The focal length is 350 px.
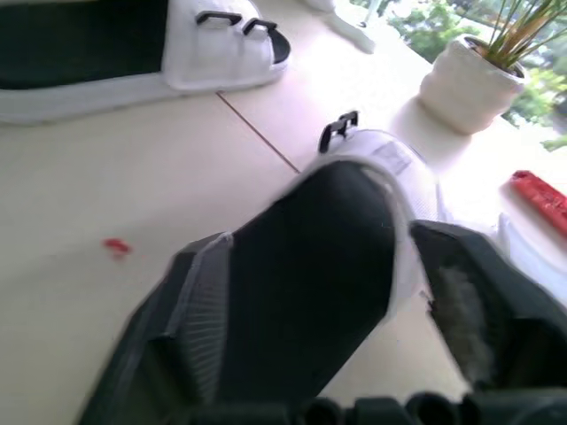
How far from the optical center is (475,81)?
15.03 inches

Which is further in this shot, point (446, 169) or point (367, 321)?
point (446, 169)

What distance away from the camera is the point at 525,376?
0.063 metres

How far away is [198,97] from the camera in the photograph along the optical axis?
0.257m

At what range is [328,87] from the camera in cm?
35.9

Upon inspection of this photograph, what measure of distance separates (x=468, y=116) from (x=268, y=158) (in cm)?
29.1

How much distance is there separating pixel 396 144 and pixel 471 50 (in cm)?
27.3

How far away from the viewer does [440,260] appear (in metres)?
0.083

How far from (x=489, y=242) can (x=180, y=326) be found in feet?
0.220

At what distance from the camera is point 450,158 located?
1.247ft

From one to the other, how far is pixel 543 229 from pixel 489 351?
0.368 meters

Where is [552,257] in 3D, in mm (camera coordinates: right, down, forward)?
(256, 41, 323)

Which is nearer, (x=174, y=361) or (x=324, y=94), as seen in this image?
(x=174, y=361)

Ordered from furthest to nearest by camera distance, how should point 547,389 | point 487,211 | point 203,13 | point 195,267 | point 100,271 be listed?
point 487,211, point 203,13, point 100,271, point 195,267, point 547,389

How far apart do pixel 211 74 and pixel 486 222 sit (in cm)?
27.6

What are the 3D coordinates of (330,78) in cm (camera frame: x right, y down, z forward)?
(5.2, -14.8, 37.5)

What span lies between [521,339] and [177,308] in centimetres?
6.3

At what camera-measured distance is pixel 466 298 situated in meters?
0.072

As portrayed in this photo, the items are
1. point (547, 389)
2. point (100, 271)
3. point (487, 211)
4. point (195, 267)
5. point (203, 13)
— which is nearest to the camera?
point (547, 389)

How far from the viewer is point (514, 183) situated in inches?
15.24

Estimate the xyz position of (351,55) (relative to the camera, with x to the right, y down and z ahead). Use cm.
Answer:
(8.7, -20.3, 43.8)

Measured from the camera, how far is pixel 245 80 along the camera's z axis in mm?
288

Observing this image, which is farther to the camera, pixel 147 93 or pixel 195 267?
pixel 147 93
